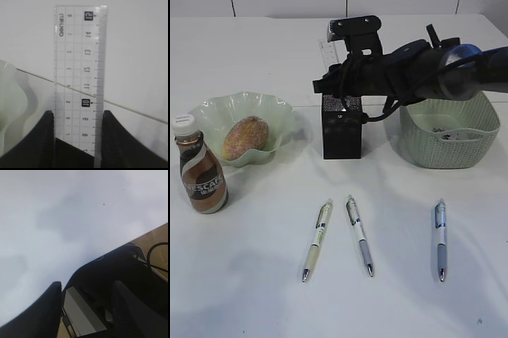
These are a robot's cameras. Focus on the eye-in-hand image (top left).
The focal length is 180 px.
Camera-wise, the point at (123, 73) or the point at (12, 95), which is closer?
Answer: point at (12, 95)
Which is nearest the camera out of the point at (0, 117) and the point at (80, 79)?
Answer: point at (80, 79)
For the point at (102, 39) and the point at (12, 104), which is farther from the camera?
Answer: point at (12, 104)
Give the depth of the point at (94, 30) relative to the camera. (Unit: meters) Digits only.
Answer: 0.103
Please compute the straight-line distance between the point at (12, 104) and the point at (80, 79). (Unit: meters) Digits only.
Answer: 0.171
